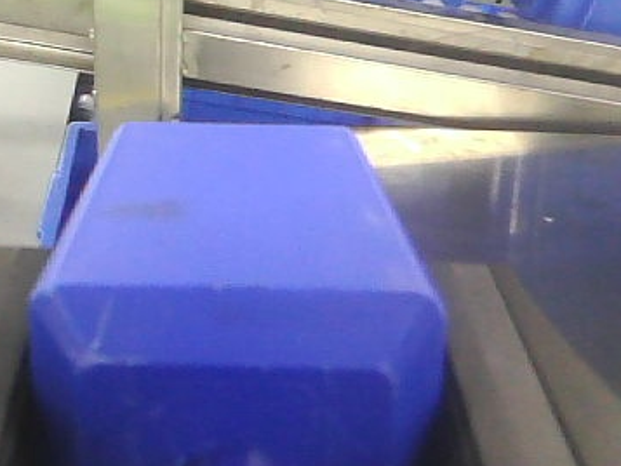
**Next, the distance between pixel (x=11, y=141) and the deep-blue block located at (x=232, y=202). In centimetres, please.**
175.8 centimetres

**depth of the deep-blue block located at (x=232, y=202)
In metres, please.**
0.103 metres

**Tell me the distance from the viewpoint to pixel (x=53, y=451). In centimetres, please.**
8.8 centimetres

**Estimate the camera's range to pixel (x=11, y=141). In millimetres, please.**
1741 millimetres

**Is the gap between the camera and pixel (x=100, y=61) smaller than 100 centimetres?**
yes

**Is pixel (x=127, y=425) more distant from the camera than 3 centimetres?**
yes

